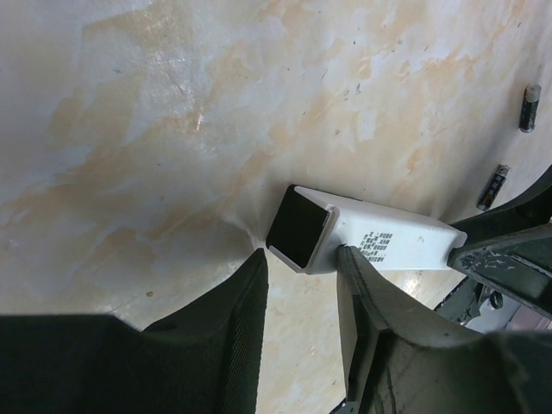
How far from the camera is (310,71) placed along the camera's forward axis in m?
0.130

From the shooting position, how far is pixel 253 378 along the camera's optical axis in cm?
10.7

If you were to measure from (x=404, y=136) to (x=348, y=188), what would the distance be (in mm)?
43

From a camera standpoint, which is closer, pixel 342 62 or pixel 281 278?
pixel 342 62

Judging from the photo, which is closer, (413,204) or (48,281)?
(48,281)

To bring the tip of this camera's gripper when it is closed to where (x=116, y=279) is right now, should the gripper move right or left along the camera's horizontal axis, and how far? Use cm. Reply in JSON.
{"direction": "left", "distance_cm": 6.1}

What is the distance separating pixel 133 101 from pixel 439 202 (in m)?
0.219

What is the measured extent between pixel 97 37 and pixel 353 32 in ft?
0.286

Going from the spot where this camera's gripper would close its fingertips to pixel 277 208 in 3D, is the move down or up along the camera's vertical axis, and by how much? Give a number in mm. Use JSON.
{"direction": "up", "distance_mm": 19}

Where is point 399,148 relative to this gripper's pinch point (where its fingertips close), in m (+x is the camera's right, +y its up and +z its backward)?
(0.052, 0.050, -0.041)

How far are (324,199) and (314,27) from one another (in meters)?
0.061

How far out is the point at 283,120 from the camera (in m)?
0.132

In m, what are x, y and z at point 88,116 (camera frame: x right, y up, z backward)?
(-0.045, 0.022, -0.094)

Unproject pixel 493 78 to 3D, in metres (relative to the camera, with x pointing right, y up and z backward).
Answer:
(0.137, 0.081, -0.223)

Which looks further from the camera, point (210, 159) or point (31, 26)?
point (210, 159)

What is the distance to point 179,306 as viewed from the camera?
0.464ft

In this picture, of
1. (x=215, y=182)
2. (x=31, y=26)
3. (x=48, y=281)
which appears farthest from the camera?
(x=215, y=182)

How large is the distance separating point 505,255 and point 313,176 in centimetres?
15.0

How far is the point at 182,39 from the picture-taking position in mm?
99

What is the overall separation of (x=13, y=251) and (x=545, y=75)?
1.165 ft

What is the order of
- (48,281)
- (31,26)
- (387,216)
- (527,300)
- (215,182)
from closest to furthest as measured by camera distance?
(31,26)
(48,281)
(215,182)
(387,216)
(527,300)

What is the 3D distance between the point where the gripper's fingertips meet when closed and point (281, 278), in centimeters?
3.1

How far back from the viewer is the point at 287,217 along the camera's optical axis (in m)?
0.148

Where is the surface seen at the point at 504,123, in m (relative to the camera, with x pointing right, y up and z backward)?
(0.175, 0.064, -0.269)

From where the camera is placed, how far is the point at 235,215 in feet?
0.455

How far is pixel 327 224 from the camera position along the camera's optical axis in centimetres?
13.9

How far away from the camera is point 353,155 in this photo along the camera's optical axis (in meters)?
0.167
